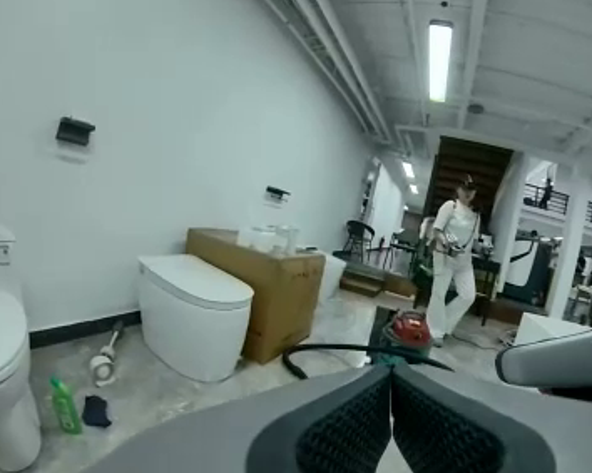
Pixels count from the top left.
Next: point (566,40) or point (338,167), which is closer to the camera?
point (566,40)
How far off is point (505,183) from point (206,370) in feet? Just the number.
16.4
How far does point (472,321) lie from the point of view of this shot in feet? Just the number.
8.6
So how far away from us is point (542,151) in this picture in feet? Just the number.
8.1
For this image, determine the depth of point (402,39). (in feet) Just the number.
6.8
